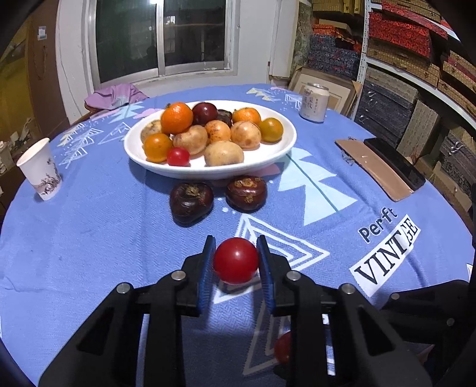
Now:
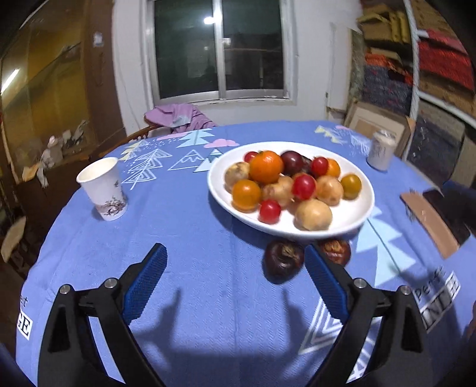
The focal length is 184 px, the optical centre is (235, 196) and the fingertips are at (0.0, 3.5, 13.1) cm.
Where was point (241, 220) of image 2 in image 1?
[151, 169]
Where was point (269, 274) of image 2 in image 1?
[175, 217]
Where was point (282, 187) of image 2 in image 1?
[190, 135]
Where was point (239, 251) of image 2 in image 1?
[149, 200]
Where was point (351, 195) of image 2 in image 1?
[272, 139]
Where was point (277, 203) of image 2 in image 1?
[185, 150]
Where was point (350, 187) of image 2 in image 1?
[269, 130]
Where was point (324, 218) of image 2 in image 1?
[231, 156]
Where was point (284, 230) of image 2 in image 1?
[189, 170]
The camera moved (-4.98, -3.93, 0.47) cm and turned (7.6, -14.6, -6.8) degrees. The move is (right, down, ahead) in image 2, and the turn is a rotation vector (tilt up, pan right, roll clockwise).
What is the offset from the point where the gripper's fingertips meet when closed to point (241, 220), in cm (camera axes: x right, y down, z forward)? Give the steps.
In image 1: (151, 169)
Lens distortion: too large to triangulate
Depth by eye ≈ 19.0 cm
Right of the camera = (x − centre x) × depth / focal length = (241 − 235) × 19.0 / 184 = 0.6 cm
Down from the camera = (y − centre y) × depth / focal length = (220 − 196) × 19.0 / 184 = 2.5 cm
From the fingertips = (right, down, depth) − fingertips = (0.6, 2.5, 19.0) − (0.0, 3.5, 13.1) = (0.6, -1.0, 5.9) cm
Would the fingertips close on that exact spot? no
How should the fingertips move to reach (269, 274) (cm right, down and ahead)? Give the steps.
In image 1: (175, 217)
Lens distortion: too large to triangulate
Depth by eye ≈ 16.2 cm
Right of the camera ≈ 3.2 cm
Down from the camera ≈ 7.5 cm
From the fingertips = (right, down, depth) − fingertips = (3.2, 7.5, 16.2) − (0.0, 3.5, 13.1) = (3.2, 4.0, 3.1) cm
Would the fingertips close on that exact spot? no
